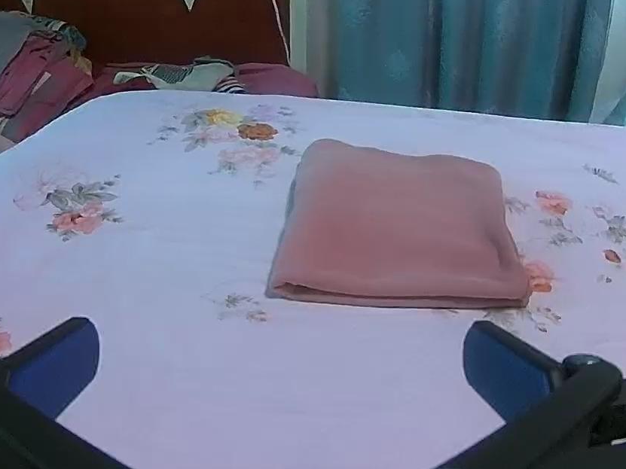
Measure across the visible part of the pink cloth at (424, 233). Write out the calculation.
True size ≈ 25.0 cm
Edges: (285, 216), (515, 245)
Size in the image = √((515 − 285)² + (245 − 216)²) = 232 px
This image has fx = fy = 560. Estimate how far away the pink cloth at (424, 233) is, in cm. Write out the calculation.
Distance from the camera = focal length × true size ÷ size in the image = 560 × 25.0 ÷ 232 = 60.3 cm
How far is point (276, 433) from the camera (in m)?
0.384
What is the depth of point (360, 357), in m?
0.451
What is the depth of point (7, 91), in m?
1.510
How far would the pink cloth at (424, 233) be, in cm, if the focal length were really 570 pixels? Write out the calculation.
Distance from the camera = focal length × true size ÷ size in the image = 570 × 25.0 ÷ 232 = 61.4 cm
